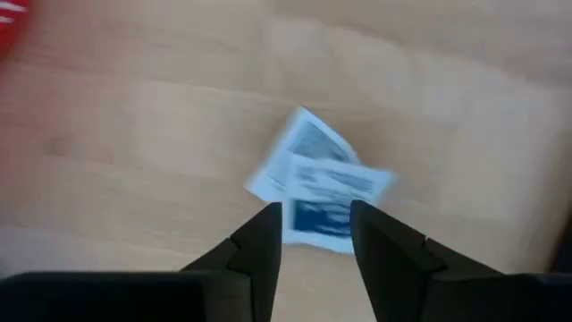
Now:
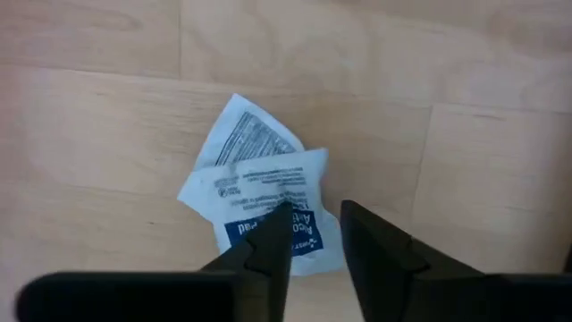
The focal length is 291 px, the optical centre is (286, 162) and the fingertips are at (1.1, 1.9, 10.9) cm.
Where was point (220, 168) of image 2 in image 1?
[286, 164]
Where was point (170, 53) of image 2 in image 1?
[253, 72]
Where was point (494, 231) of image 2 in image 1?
[501, 220]
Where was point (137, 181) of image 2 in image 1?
[217, 170]
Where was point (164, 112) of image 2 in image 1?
[244, 118]
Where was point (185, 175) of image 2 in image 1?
[256, 167]
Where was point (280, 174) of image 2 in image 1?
[331, 172]
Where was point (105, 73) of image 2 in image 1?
[199, 87]
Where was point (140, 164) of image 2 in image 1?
[221, 157]
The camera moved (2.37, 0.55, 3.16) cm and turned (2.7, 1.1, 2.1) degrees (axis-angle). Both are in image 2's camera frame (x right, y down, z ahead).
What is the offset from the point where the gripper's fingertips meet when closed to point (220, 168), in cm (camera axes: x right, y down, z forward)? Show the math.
Match in image 1: (286, 164)
Lens distortion: small
Without the rotation = (286, 164) rotated by (-2.7, -1.1, -2.1) degrees = (281, 178)
Disparity in x = 281 - 220 = 61 px
Pixels from centre = 281 - 286 = -5 px
Depth = (focal length · move right - pixels from centre · move ahead) / disparity = (291 · 2.37 - (-5) · 3.16) / 61 = (689.67 - (-15.8)) / 61 = 705.47 / 61 = 11.6 cm
Right of the camera = (x - centre x) · depth / focal length = (220 - 286) · 11.6 / 291 = -2.6 cm
Down from the camera = (y - centre y) · depth / focal length = (168 - 162) · 11.6 / 291 = 0.2 cm
Offset = (right, down, depth) - fingertips = (-2.6, 0.2, 11.6) - (1.1, 1.9, 10.9) = (-3.7, -1.7, 0.7) cm
Between the fingers? maybe
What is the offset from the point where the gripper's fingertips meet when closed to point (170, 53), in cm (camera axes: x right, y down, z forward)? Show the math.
Match in image 1: (253, 72)
Lens distortion: small
Without the rotation = (253, 72) rotated by (-2.7, -1.1, -2.1) degrees = (245, 88)
Disparity in x = 245 - 170 = 75 px
Pixels from centre = 245 - 286 = -41 px
Depth = (focal length · move right - pixels from centre · move ahead) / disparity = (291 · 2.37 - (-41) · 3.16) / 75 = (689.67 - (-129.56)) / 75 = 819.23 / 75 = 10.9 cm
Right of the camera = (x - centre x) · depth / focal length = (170 - 286) · 10.9 / 291 = -4.3 cm
Down from the camera = (y - centre y) · depth / focal length = (53 - 162) · 10.9 / 291 = -4.1 cm
Offset = (right, down, depth) - fingertips = (-4.3, -4.1, 10.9) - (1.1, 1.9, 10.9) = (-5.4, -6.0, 0.0) cm
Between the fingers? no
